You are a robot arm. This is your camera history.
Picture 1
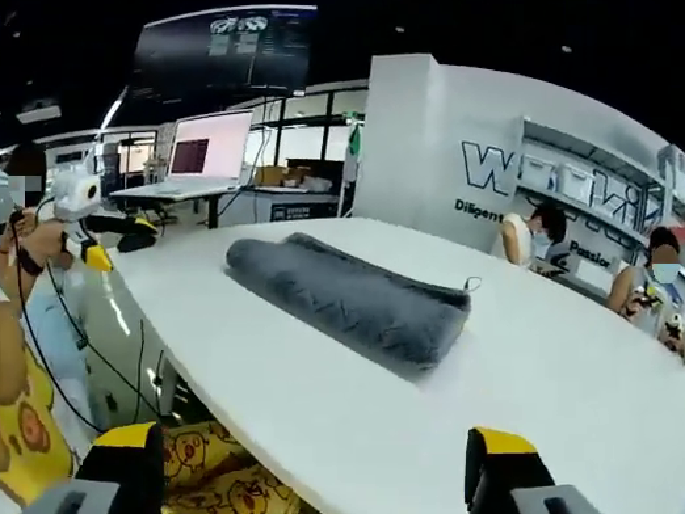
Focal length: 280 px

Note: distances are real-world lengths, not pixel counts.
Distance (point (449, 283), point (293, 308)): 39.6 cm
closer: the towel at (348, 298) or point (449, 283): The towel at (348, 298)
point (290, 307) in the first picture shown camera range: 36.1 cm
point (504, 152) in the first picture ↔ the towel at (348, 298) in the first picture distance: 309.9 cm
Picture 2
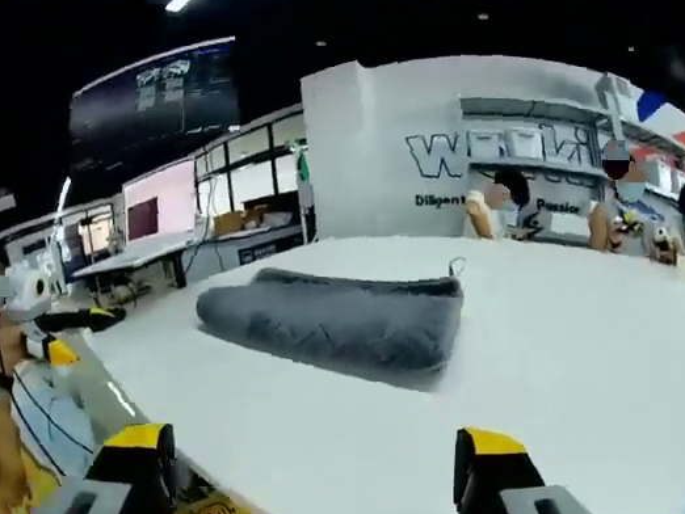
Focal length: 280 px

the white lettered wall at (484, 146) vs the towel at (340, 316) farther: The white lettered wall
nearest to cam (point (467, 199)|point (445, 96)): Point (467, 199)
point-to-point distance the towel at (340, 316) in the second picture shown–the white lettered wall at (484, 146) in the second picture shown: 245.7 cm
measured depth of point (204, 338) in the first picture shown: 26.8 cm
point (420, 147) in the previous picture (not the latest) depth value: 285.8 cm
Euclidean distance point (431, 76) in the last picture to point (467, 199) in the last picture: 211.2 cm
